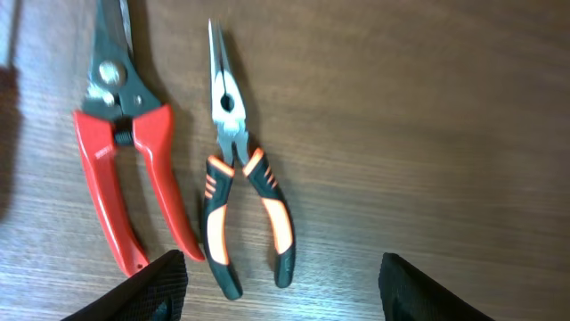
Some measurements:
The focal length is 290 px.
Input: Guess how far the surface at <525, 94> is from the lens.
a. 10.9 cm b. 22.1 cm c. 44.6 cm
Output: b
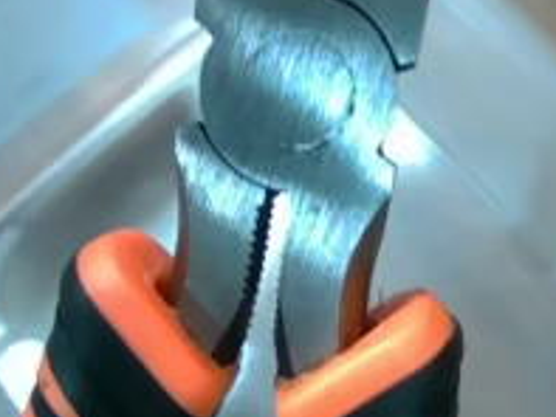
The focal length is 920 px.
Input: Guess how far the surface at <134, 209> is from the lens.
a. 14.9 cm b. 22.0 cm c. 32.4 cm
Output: c
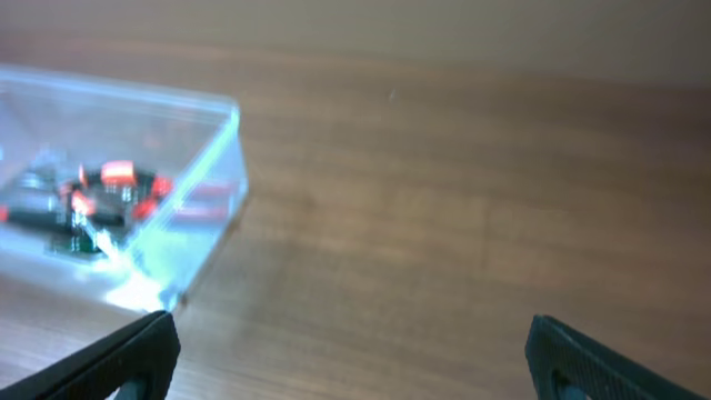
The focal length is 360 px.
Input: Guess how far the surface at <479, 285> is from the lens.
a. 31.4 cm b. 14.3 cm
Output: a
